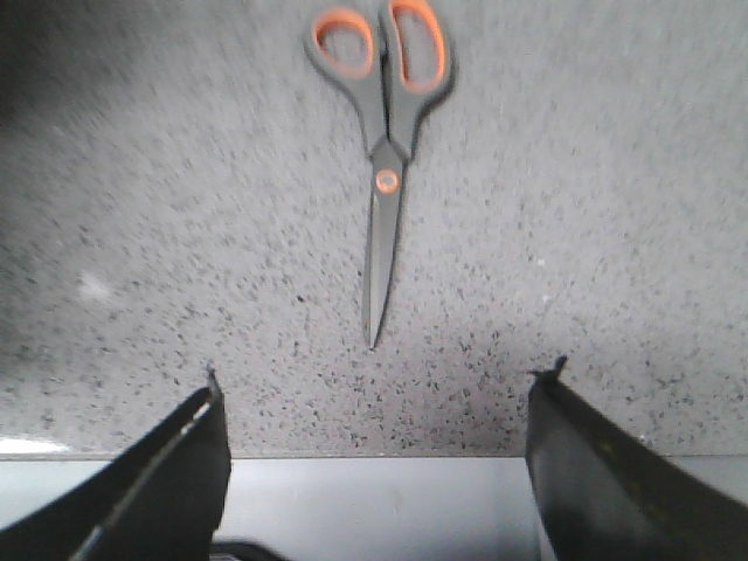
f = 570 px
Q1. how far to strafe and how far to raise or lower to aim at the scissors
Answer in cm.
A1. right by 0.8 cm and up by 4.8 cm

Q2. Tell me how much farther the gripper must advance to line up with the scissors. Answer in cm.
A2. 20.0 cm

